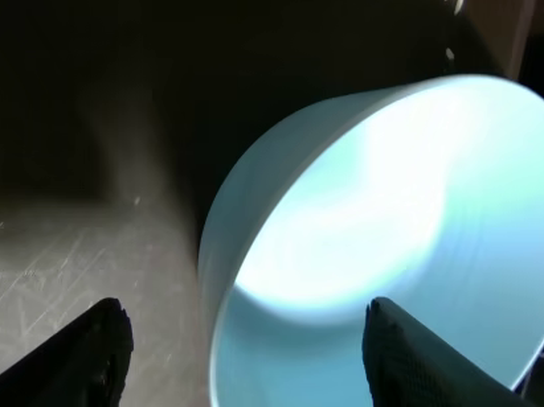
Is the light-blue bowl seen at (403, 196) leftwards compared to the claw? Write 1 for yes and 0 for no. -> 0
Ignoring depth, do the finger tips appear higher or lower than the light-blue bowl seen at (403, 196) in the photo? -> lower
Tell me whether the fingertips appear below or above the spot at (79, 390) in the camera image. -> above
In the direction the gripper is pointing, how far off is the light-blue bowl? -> roughly 6.3 cm
